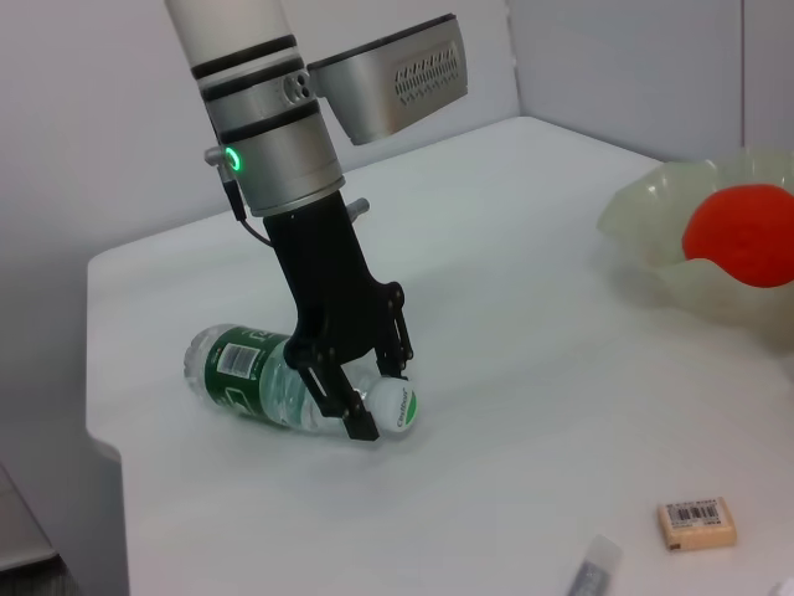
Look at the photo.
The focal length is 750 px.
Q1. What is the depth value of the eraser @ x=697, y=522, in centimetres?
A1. 36.4

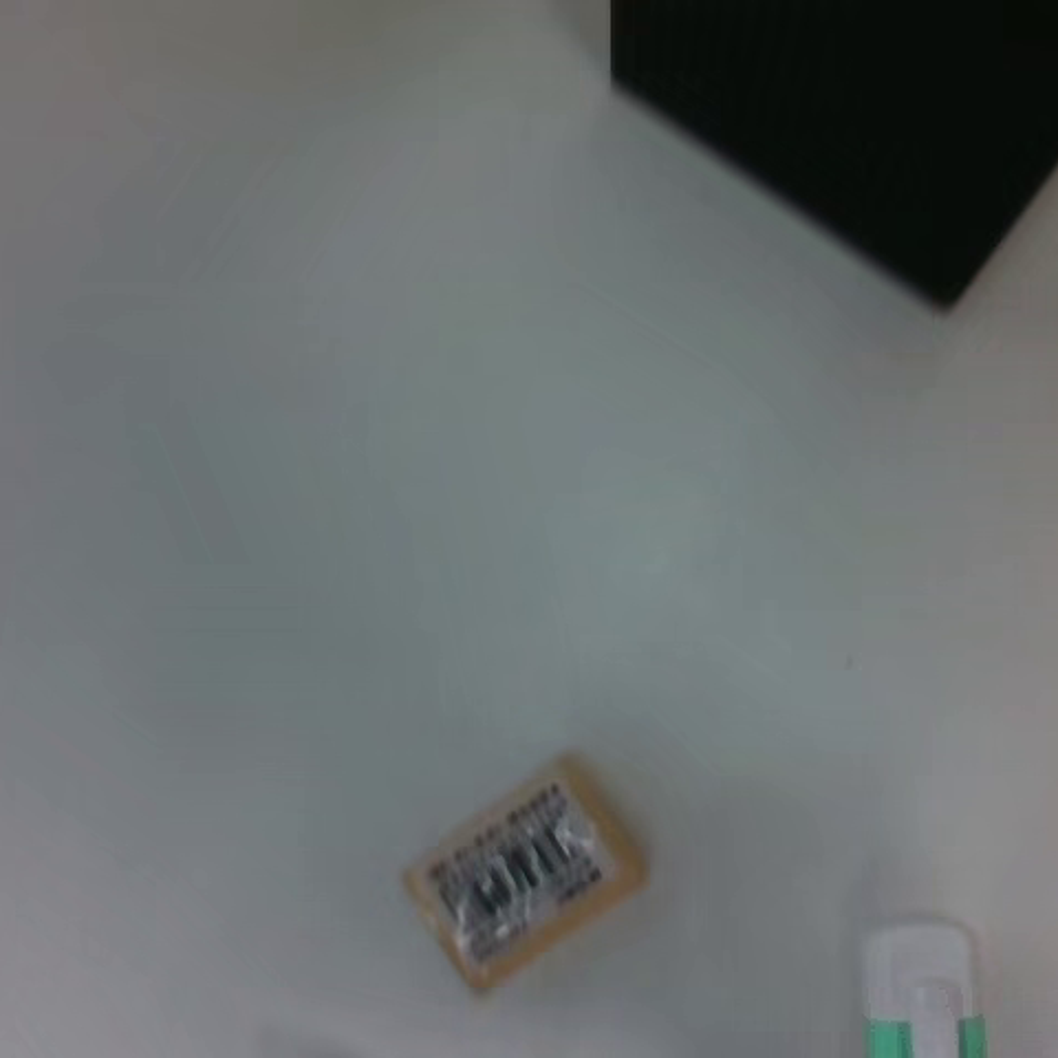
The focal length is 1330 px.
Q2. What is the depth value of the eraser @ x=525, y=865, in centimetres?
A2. 20.4

